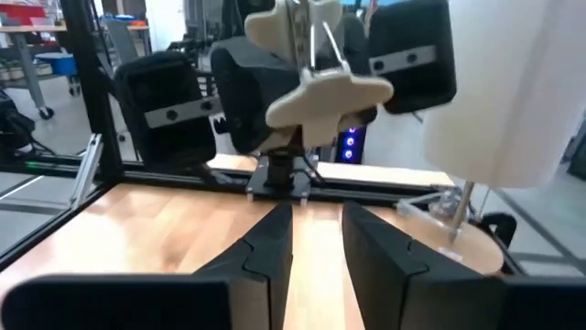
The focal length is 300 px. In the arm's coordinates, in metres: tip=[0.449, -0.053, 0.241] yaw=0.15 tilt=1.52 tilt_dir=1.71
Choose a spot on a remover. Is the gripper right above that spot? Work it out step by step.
Remover: pixel (320, 87)
Where the gripper would land: below the picture
Gap right in the picture ≈ 0.000 m
Gap up in the picture ≈ 0.027 m
Picture right, in the arm's axes = (cos(yaw), sin(yaw)) = (cos(0.15), sin(0.15)) = (0.989, 0.149)
Picture up, in the arm's axes = (-sin(yaw), cos(yaw)) = (-0.149, 0.989)
Move = gap right × picture right + gap up × picture up = 0.000 × (0.989, 0.149) + 0.027 × (-0.149, 0.989) = (-0.004, 0.027) m
Goal = tip + move = (0.449, -0.053) + (-0.004, 0.027) = (0.445, -0.026) m
Length of the move = √((-0.004)² + 0.027²) = 0.027 m
Lined up (within 0.02 m)? 0.027 ≥ 0.02, so no
